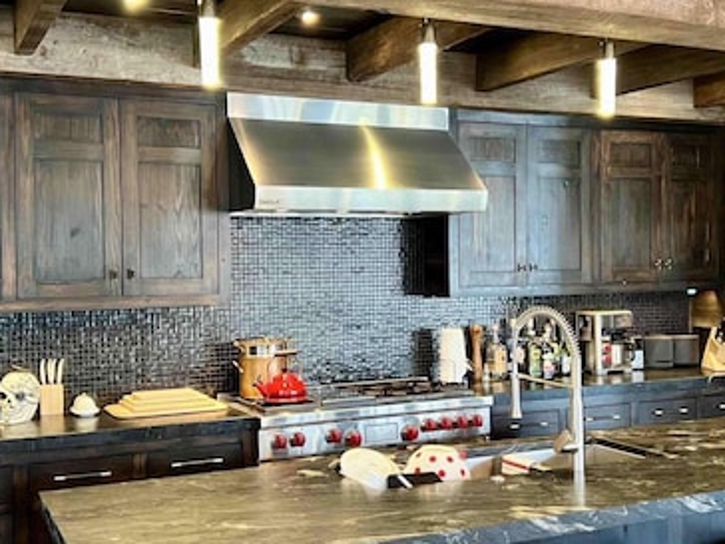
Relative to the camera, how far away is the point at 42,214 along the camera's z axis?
4.28m

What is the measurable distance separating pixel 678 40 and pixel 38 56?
270 cm

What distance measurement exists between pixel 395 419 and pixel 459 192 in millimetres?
1196

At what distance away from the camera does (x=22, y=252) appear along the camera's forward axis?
424cm

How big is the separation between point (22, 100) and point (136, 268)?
0.89 meters

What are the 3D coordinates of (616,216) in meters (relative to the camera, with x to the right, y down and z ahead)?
(1.53, -0.34, 5.64)

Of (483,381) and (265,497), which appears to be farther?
(483,381)

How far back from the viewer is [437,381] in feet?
17.4

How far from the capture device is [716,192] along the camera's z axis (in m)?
5.97

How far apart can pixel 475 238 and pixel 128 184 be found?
1.90m

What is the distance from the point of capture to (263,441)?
4279mm

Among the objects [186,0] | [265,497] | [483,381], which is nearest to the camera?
[265,497]

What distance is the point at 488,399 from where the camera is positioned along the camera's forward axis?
15.8 ft

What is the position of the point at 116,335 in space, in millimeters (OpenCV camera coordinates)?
(-1215, 316, 4700)

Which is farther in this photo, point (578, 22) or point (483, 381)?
point (483, 381)

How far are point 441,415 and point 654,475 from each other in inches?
75.7

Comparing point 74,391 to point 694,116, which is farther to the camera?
point 694,116

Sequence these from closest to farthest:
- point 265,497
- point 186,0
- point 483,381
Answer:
point 265,497, point 186,0, point 483,381

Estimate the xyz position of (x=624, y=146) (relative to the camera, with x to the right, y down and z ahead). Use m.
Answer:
(1.59, -0.76, 5.68)

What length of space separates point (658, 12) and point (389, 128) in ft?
7.23

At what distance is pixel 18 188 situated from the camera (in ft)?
13.9

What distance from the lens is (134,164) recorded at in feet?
14.6

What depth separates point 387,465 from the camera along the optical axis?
2883 mm
